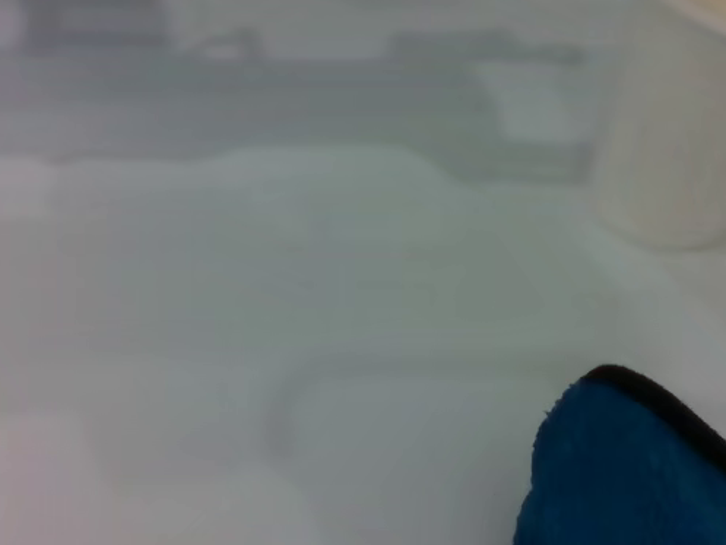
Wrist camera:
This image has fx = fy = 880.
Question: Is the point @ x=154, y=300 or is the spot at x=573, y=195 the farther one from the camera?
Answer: the spot at x=573, y=195

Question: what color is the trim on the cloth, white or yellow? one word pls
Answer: Black

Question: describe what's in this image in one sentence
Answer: A glossy whitish surface with blurry grey reflections, a dark-edged blue fuzzy cloth at the lower right, and part of a pale, cup-like object at the upper right.

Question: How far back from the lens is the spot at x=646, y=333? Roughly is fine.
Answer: 29 centimeters

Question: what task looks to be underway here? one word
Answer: Wiping

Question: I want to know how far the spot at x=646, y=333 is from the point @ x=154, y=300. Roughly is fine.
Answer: 16 centimeters

